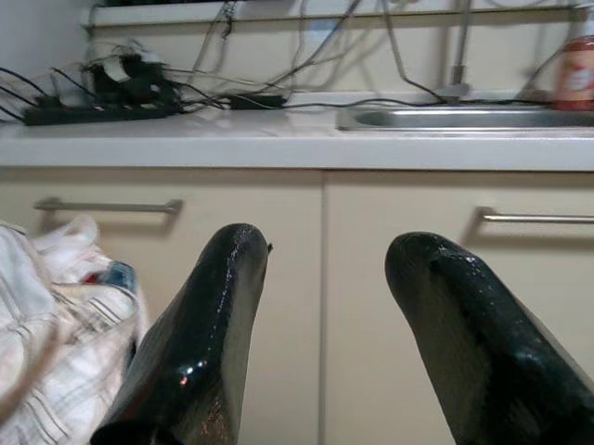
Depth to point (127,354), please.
32.2 cm
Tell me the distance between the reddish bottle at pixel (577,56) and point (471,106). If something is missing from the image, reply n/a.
18.2 cm
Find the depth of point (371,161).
40.7 cm
